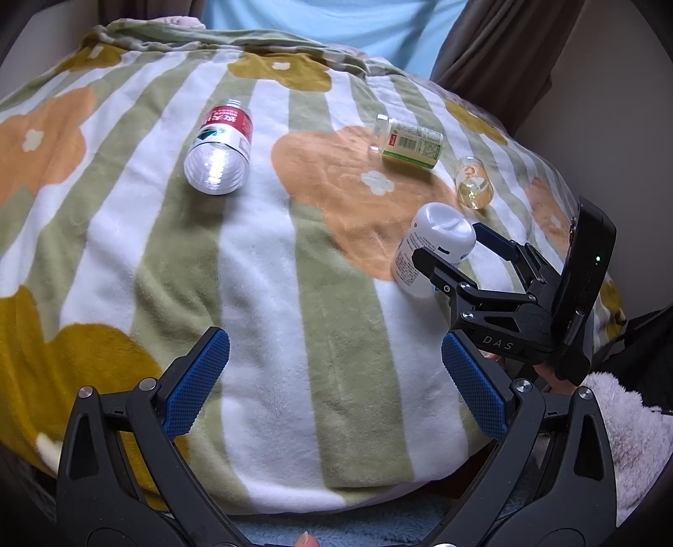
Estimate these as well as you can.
depth from camera for the spot at pixel [347, 264]
Round it. Don't use digits.
Twenty-four centimetres
Using depth, how far is the spot at pixel [272, 432] from the spot at pixel [347, 264]? Round it. Don't use digits.
Sixteen centimetres
As seen in the photo, which lies farther from the camera: the spot at pixel [362, 144] or the spot at pixel [254, 227]?
The spot at pixel [362, 144]
